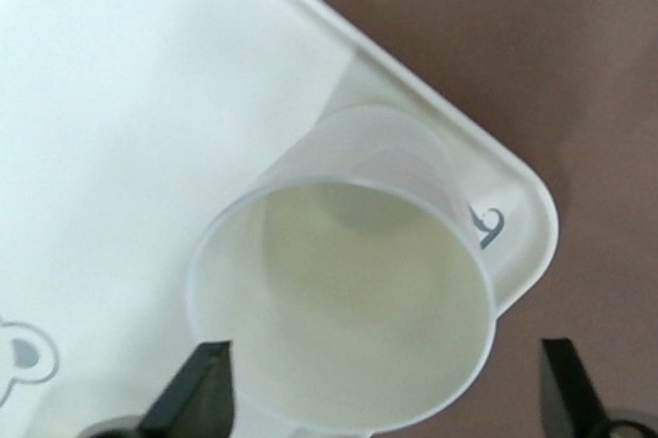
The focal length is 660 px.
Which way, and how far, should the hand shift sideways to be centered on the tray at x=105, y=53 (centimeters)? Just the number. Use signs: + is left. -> 10.1
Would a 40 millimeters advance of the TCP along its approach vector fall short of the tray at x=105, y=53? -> yep
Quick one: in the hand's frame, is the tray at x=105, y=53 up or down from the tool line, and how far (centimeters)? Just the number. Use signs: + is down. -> -7.6
